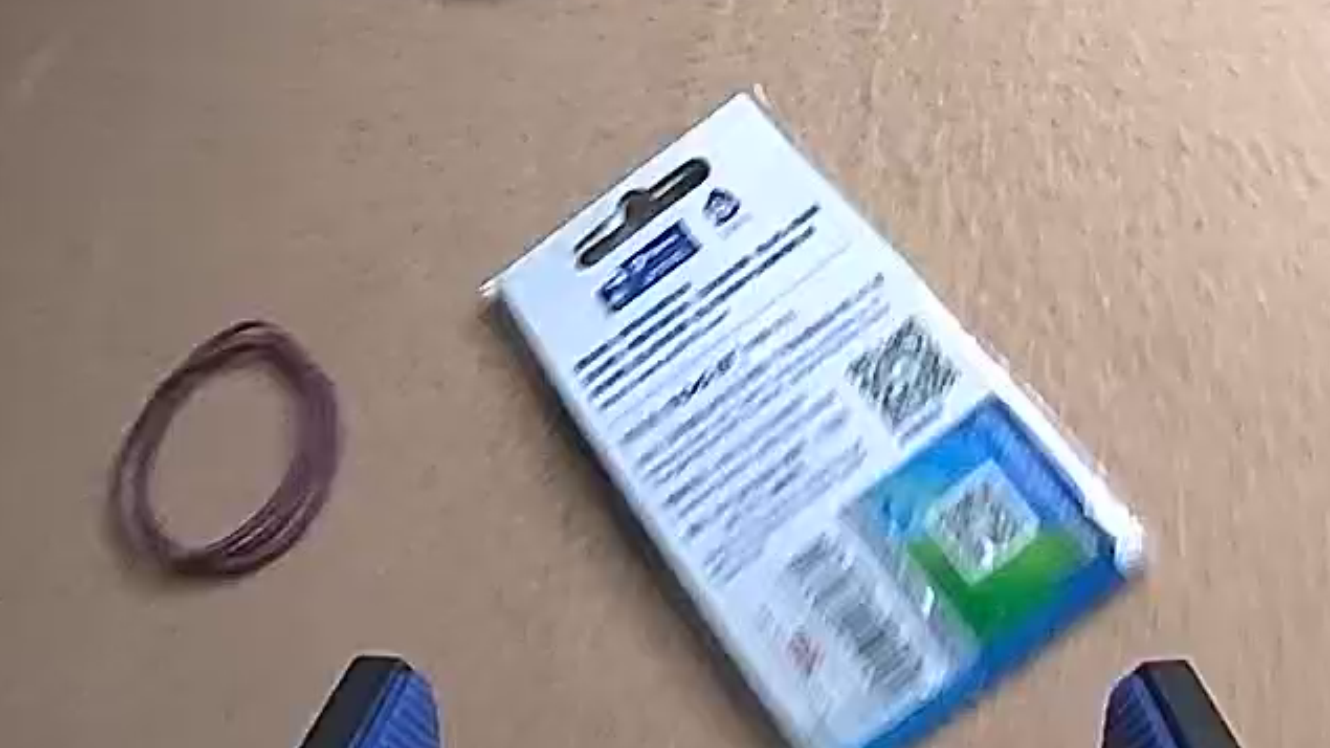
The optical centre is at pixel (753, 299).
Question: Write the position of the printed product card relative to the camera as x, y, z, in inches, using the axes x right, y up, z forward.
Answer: (0.7, -1.0, 7.4)

